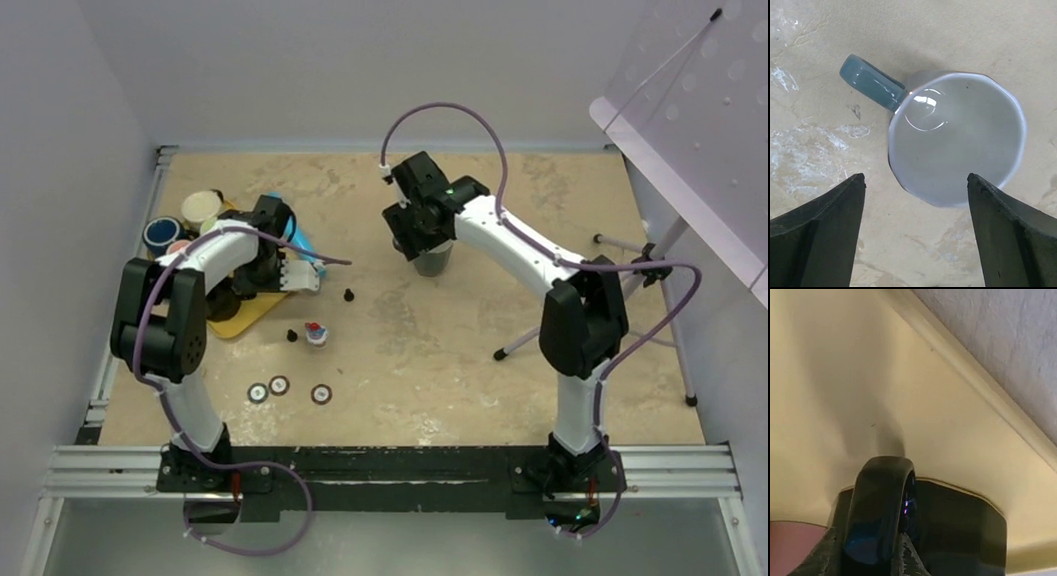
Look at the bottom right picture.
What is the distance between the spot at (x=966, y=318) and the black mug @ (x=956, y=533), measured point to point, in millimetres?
About 83 mm

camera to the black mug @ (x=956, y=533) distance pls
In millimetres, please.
About 161 mm

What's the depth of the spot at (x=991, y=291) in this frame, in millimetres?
About 105 mm

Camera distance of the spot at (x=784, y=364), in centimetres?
About 12.8 cm

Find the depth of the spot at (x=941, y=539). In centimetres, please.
About 15.7 cm

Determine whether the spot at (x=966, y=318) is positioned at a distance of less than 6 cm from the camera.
No

